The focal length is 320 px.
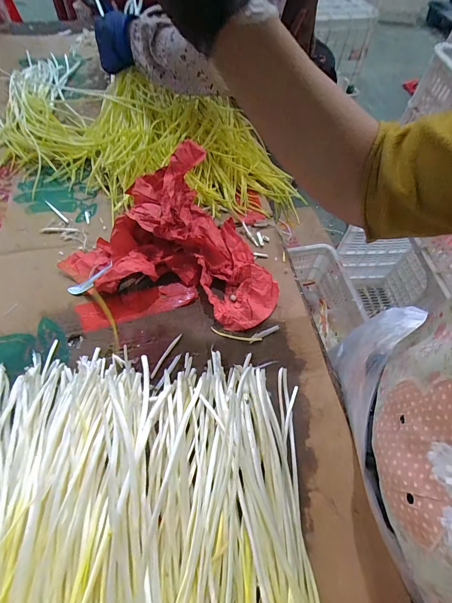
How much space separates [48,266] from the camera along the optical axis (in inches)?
18.61

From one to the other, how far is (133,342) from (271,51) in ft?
1.101

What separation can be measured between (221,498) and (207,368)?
0.141 metres

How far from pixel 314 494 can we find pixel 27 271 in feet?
1.568

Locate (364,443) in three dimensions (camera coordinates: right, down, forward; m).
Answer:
(0.144, 0.148, 0.329)

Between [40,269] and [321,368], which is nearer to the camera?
[321,368]

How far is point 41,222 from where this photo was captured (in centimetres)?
51.1

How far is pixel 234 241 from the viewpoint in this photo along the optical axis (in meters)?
0.474

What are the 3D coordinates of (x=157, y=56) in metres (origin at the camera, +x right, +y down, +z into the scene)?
(-0.109, -0.390, 0.502)

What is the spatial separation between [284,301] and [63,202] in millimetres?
411

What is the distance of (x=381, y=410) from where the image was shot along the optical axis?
28.9cm

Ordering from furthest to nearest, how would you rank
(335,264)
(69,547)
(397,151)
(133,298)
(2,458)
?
(335,264) → (133,298) → (2,458) → (69,547) → (397,151)

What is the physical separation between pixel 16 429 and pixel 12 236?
1.024ft

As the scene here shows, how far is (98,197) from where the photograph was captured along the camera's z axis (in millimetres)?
547

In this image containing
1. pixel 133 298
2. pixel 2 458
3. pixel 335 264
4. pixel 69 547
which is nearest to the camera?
pixel 69 547

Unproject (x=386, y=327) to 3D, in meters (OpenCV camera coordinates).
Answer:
(0.208, 0.033, 0.410)

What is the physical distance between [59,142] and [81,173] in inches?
2.88

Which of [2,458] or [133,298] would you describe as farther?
[133,298]

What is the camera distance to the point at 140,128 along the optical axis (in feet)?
1.812

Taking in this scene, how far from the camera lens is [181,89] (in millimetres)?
537

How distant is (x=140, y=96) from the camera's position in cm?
57.2

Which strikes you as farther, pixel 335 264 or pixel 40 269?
pixel 335 264

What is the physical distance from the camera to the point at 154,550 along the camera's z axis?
28.9 cm
